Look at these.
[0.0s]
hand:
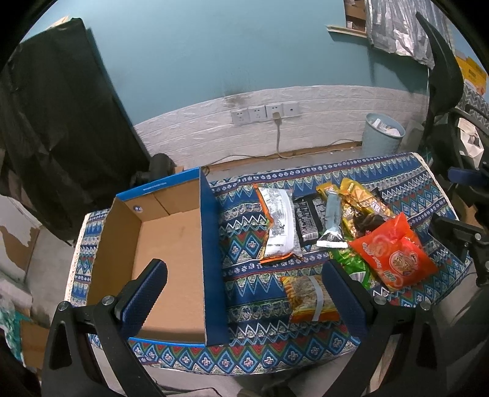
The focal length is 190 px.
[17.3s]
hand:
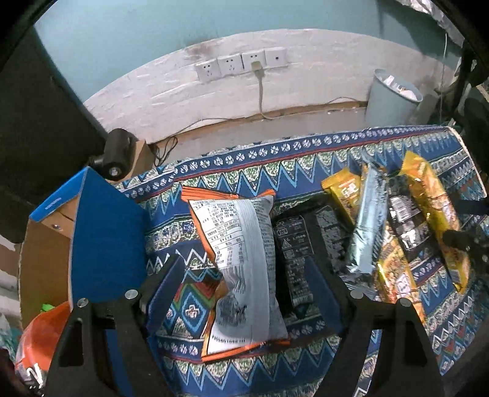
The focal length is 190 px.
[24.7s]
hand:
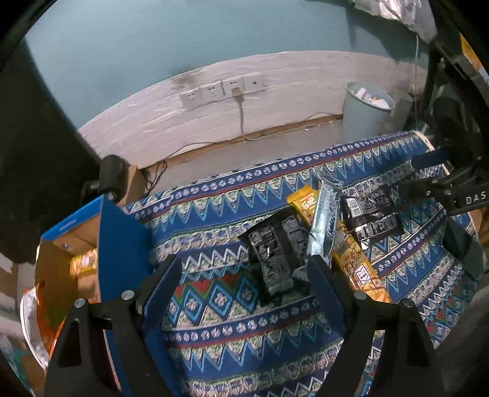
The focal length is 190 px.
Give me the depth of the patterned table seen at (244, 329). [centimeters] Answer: About 19.1 cm.
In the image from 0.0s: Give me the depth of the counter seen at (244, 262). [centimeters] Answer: About 32.0 cm.
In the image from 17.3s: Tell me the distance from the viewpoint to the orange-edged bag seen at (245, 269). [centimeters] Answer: About 12.1 cm.
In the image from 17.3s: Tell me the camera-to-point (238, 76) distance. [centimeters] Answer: About 58.9 cm.
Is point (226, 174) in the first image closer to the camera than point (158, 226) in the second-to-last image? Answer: No.
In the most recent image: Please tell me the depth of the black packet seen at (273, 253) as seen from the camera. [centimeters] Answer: About 21.5 cm.
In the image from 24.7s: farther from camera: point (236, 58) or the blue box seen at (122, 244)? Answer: Point (236, 58).
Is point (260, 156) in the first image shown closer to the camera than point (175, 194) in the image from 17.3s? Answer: No.
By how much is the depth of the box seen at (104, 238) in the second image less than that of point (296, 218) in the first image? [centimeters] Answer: 20.2 cm.
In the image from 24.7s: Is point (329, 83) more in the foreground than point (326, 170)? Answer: No.
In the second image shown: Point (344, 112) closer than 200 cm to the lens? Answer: Yes.
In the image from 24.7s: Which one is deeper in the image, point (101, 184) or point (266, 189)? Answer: Point (101, 184).
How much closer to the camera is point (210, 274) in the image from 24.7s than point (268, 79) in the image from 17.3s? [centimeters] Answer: 38.4 cm.
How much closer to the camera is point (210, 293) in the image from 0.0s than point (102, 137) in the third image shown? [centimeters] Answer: 40.8 cm.
